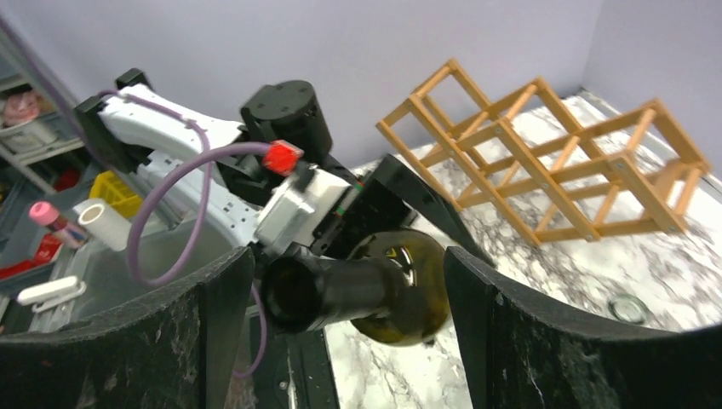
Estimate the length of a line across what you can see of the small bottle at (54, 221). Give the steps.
Actual size ≈ 13.2 cm
Edges: (33, 205), (83, 244)
Size in pixels = √((83 - 33)² + (244 - 205)²) = 63 px
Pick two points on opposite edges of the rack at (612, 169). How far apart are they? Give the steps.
Actual size ≈ 23.6 cm
Edges: (525, 238), (554, 93)
Size in pixels = √((554 - 525)² + (238 - 93)²) = 148 px
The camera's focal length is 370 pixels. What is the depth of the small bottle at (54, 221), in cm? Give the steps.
Depth = focal length × actual size / size in pixels = 370 × 13.2 / 63 = 77.5 cm
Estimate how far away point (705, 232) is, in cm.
59.3
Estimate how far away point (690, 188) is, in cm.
46.7
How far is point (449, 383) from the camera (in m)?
0.525
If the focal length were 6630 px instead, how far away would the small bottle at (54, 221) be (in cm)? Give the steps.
Depth = focal length × actual size / size in pixels = 6630 × 13.2 / 63 = 1389.1 cm
